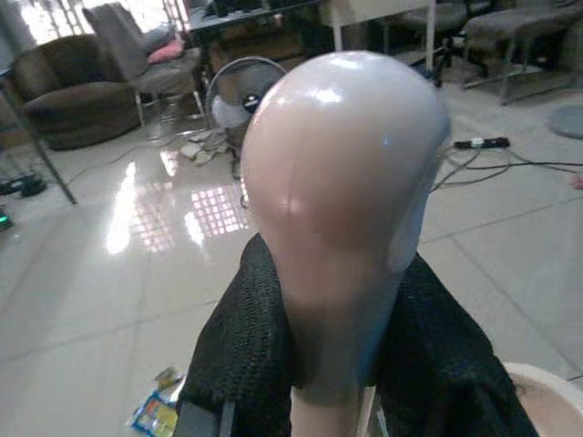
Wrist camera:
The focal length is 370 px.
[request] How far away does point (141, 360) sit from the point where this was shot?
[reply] 1016mm.
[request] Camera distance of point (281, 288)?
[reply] 64mm.
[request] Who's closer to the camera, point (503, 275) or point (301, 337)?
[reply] Point (301, 337).
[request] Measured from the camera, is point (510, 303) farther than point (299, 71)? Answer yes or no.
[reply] Yes.
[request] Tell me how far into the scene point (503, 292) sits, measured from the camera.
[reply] 1001mm.
